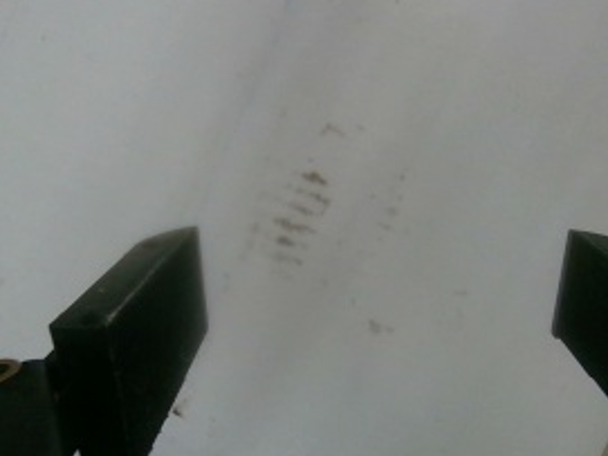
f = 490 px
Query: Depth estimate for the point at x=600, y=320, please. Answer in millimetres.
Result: Estimated at 85 millimetres.
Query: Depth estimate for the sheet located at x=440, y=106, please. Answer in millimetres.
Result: Estimated at 307 millimetres.
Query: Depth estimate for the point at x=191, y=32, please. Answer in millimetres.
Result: Estimated at 332 millimetres.
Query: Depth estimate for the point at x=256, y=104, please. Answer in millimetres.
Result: Estimated at 325 millimetres.
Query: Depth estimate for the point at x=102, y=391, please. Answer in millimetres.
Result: Estimated at 70 millimetres.
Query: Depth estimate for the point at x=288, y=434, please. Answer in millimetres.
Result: Estimated at 316 millimetres.
